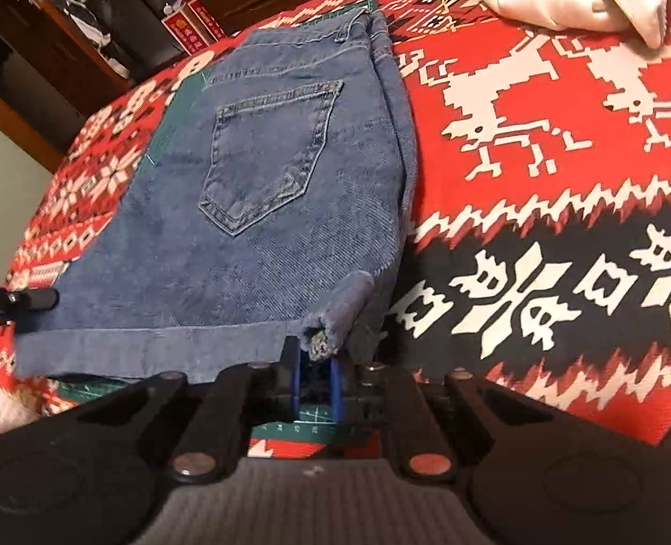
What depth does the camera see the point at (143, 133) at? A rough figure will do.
roughly 47 centimetres
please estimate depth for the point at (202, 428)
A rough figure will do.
roughly 6 centimetres
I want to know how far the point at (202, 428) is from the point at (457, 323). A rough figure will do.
roughly 14 centimetres
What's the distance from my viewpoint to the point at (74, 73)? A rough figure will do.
roughly 179 centimetres
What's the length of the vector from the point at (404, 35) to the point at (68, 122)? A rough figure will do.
roughly 297 centimetres
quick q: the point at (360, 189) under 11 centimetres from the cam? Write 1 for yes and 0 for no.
0
